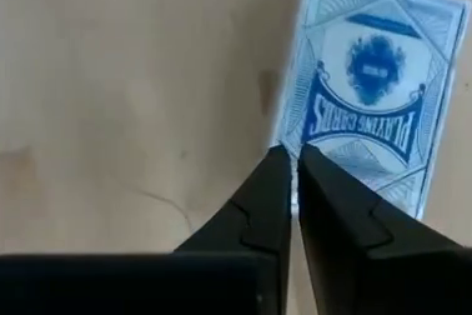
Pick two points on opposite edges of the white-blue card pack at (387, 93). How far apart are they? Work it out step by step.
True size ≈ 6.2 cm
Opposite edges: (287, 70), (447, 107)
Size in pixels = √((447 − 287)² + (107 − 70)²) = 164 px
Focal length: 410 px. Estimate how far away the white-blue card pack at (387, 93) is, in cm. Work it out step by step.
Distance from the camera = focal length × true size ÷ size in pixels = 410 × 6.2 ÷ 164 = 15.5 cm
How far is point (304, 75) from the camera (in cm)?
14.4
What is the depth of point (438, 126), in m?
0.153
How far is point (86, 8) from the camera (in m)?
0.150
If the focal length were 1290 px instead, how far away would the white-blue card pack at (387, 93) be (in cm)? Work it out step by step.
Distance from the camera = focal length × true size ÷ size in pixels = 1290 × 6.2 ÷ 164 = 48.8 cm
